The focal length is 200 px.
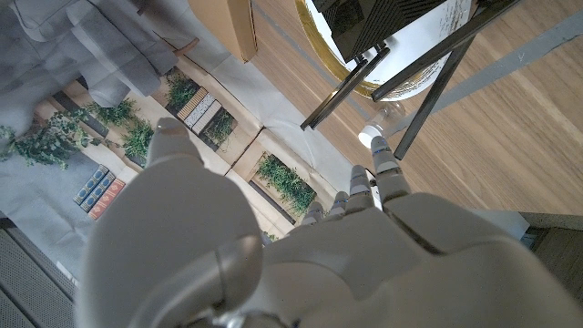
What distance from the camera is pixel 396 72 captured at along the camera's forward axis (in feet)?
1.053

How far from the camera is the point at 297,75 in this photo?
556mm

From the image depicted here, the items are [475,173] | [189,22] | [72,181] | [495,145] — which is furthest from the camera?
[189,22]

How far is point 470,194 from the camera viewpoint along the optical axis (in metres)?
0.395

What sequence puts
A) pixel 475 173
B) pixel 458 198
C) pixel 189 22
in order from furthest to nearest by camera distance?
pixel 189 22, pixel 458 198, pixel 475 173

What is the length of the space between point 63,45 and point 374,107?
3.565 feet

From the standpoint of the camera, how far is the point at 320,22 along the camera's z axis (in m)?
0.360

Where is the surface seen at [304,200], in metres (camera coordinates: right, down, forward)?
(0.061, 0.101, 0.722)

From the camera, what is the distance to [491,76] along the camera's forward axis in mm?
232

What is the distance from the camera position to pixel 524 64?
0.670ft

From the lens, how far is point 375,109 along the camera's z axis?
423 mm

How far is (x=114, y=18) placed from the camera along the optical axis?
76.3 cm

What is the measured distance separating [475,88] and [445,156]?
14.9 cm

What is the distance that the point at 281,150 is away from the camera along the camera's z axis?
0.729 metres

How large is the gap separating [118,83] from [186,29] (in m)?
0.305

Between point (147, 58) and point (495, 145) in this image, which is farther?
point (147, 58)

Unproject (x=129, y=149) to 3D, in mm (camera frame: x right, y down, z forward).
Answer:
(-518, -61, 665)

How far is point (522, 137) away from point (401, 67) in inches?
6.68

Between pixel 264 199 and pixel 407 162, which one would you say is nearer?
pixel 407 162

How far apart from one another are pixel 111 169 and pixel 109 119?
0.147 metres

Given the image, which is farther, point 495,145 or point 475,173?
point 475,173

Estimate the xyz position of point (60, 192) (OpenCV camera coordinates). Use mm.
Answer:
(-749, 68, 669)

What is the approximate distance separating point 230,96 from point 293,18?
0.390 metres
